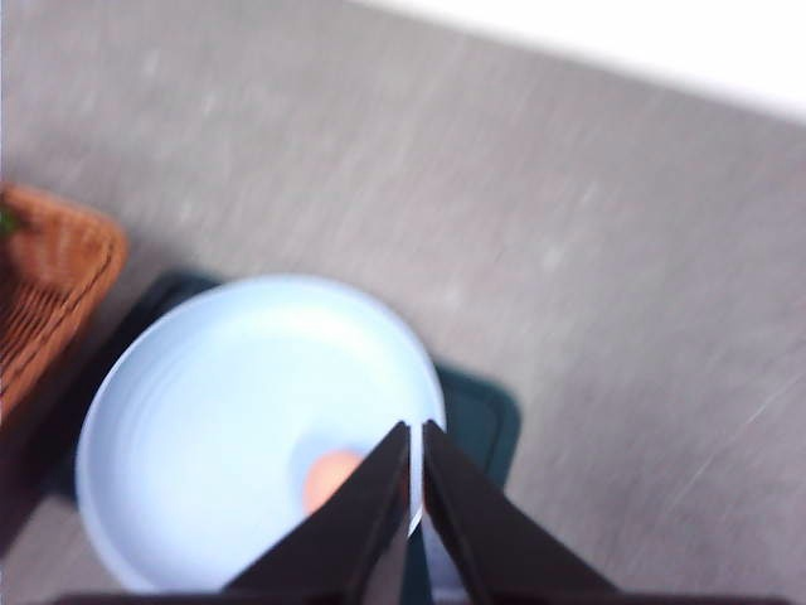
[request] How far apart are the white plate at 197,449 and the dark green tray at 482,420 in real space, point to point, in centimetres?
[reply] 17.3
